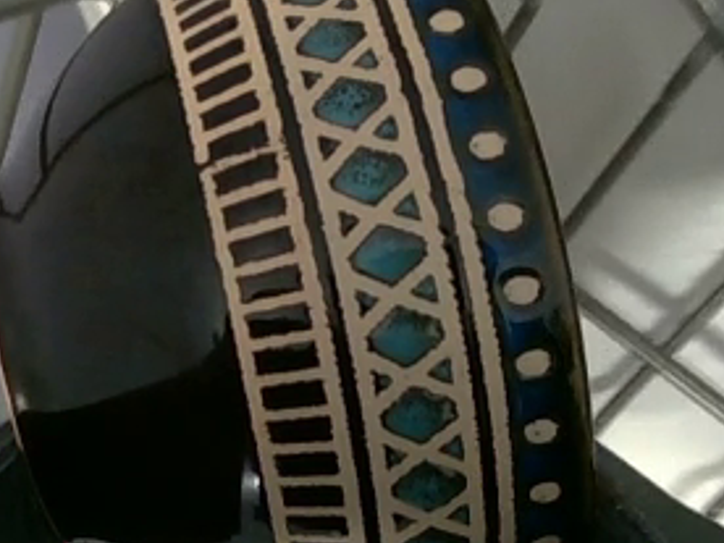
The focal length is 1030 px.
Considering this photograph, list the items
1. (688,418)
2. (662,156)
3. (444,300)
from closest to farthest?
(444,300)
(662,156)
(688,418)

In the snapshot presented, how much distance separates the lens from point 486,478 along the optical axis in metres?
0.104

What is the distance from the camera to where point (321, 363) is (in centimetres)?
10.1

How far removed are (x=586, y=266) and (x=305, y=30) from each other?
110 mm

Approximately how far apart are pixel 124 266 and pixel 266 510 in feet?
0.098

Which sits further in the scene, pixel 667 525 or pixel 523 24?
pixel 523 24

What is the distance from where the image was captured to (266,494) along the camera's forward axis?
0.347ft

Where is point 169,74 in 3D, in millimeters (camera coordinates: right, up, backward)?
(-21, 21, -113)

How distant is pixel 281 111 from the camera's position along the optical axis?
0.348ft

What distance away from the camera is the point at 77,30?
0.810 ft

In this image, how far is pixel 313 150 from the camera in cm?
10.4

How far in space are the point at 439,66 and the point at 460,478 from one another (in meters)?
0.042

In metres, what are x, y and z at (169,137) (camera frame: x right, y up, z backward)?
(-0.021, 0.014, -0.110)

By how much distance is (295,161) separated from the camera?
104 millimetres

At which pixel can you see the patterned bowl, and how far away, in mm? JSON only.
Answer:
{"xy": [305, 284], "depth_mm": 102}

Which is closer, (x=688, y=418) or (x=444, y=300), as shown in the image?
(x=444, y=300)

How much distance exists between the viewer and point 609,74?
0.608 feet

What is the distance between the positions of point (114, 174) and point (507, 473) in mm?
53
